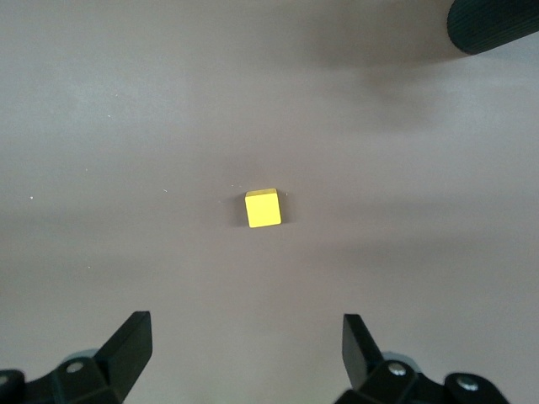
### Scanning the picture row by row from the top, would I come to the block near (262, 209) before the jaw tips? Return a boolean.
true

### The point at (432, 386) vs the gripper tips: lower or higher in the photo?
lower

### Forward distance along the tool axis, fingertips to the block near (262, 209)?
13.3 inches

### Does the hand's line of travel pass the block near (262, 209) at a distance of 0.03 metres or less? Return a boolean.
true

